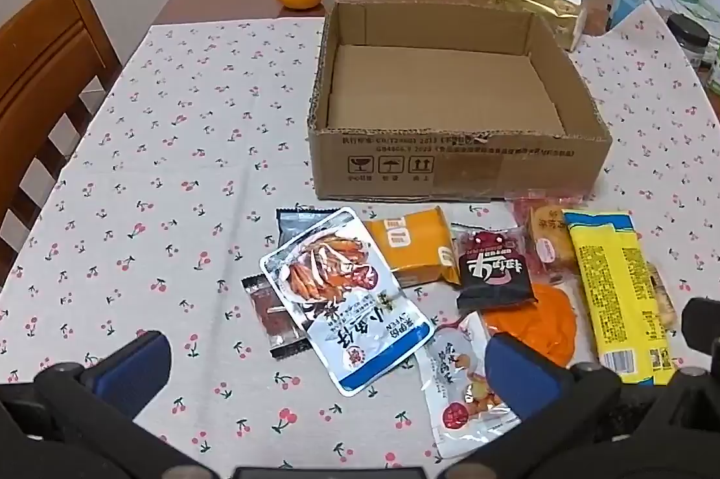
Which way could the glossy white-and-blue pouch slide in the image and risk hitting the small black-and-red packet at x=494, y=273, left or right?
Right

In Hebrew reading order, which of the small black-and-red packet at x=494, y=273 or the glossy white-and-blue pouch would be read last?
The glossy white-and-blue pouch

